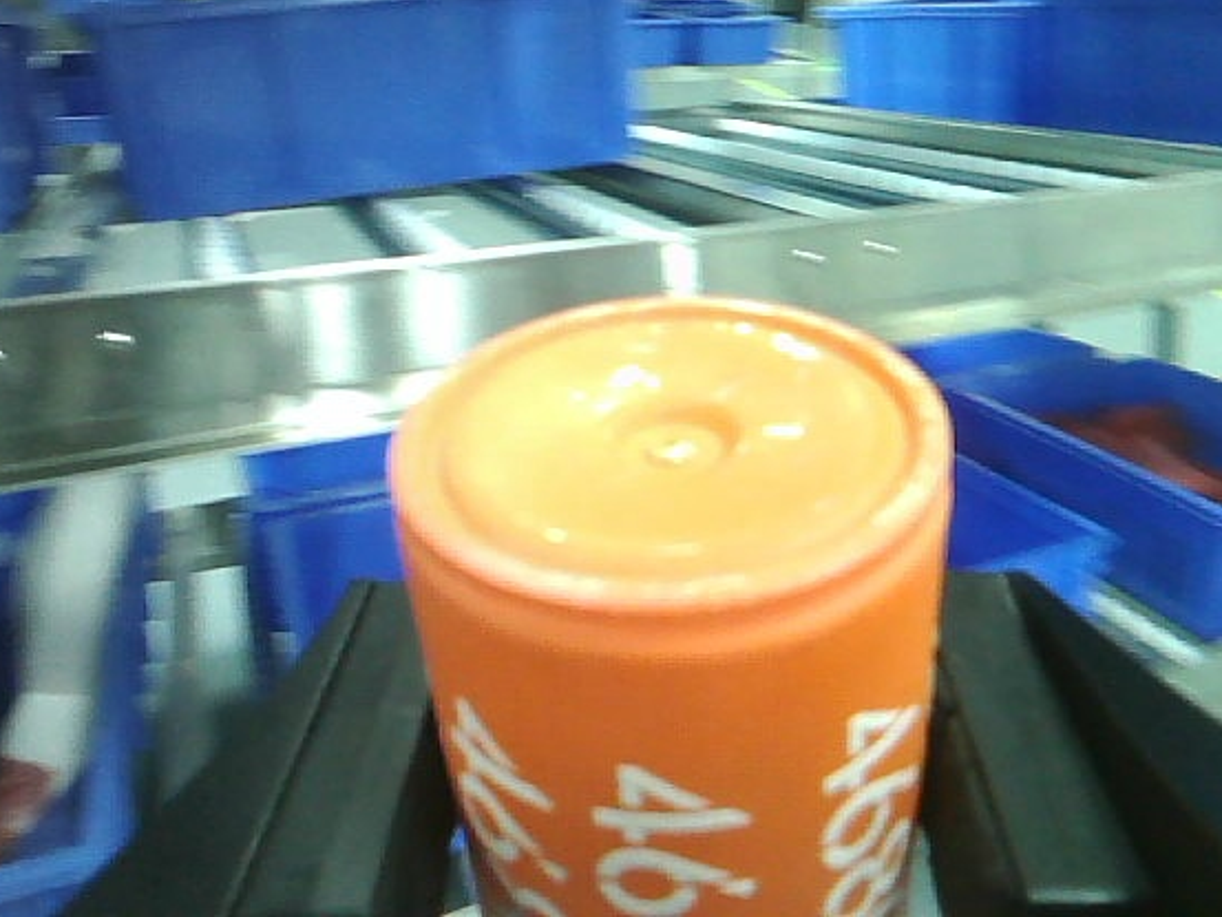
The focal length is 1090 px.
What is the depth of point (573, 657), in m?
0.073
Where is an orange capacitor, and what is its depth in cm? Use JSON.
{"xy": [670, 522], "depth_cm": 7.8}
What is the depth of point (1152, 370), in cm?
198.8
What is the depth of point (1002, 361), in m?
2.046
